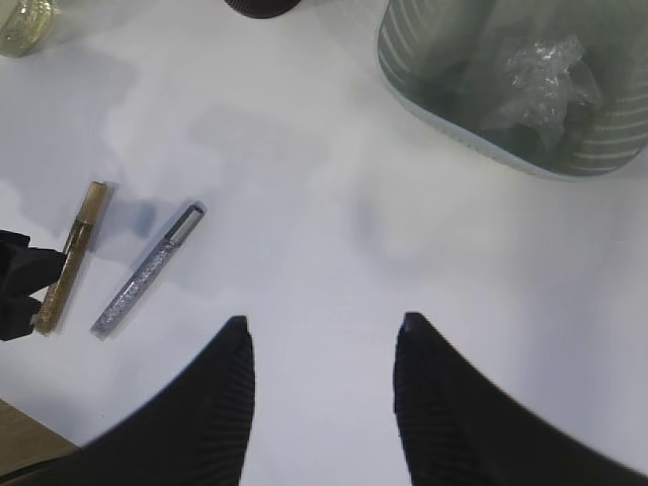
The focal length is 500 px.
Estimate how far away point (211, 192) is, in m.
0.382
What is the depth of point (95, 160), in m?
0.402
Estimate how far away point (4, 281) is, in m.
0.256
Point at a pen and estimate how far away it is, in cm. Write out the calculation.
Position in the image: (138, 284)
Endpoints: (96, 336), (198, 207)
Size in pixels = √((198 - 96)² + (336 - 207)²) = 164 px
Real size ≈ 13.1 cm
Distance = focal length · real size / size in pixels = 500 · 13.1 / 164 = 39.9 cm
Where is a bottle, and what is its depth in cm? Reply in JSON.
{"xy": [25, 19], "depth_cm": 38.7}
